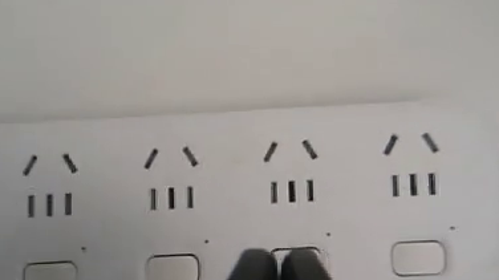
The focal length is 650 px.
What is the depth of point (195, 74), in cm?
25.8
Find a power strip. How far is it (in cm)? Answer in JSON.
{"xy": [53, 222], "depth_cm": 22.9}
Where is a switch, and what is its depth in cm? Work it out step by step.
Location: (413, 258)
Opposite edges: (392, 258), (445, 258)
Span in pixels = 445 - 392 = 53 px
Actual span ≈ 1.8 cm
Distance = focal length × actual span / span in pixels = 650 × 1.8 / 53 = 22.1 cm
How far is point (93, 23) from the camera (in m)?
0.262
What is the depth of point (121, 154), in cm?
23.3
